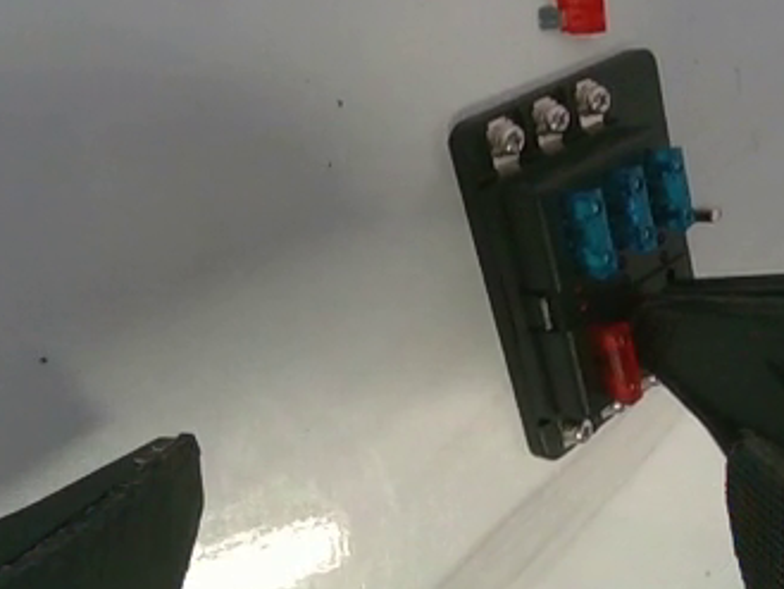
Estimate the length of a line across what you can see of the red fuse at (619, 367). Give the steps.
True size: about 1.9 cm
Endpoints: (609, 325), (628, 404)
Apparent size = sqrt((628 - 609)^2 + (404 - 325)^2) = 81 px
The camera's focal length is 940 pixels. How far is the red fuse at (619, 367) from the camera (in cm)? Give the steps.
Depth = focal length * true size / apparent size = 940 * 1.9 / 81 = 22.0 cm
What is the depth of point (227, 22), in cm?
16.5
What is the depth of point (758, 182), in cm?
28.5
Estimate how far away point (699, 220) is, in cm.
24.9
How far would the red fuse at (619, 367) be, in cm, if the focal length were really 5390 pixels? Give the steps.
Depth = focal length * true size / apparent size = 5390 * 1.9 / 81 = 126.4 cm
